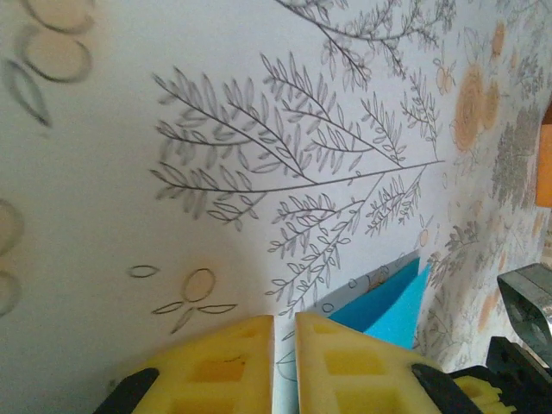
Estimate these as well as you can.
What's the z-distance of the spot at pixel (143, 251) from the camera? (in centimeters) 6.7 cm.
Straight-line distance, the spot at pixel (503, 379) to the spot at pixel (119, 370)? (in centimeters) 22.0 cm.
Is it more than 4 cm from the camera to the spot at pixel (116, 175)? Yep.
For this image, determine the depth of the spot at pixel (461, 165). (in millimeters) 194 mm.
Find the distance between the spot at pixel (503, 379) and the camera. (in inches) 7.7 in.
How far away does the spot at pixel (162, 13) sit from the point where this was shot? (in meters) 0.062 m.
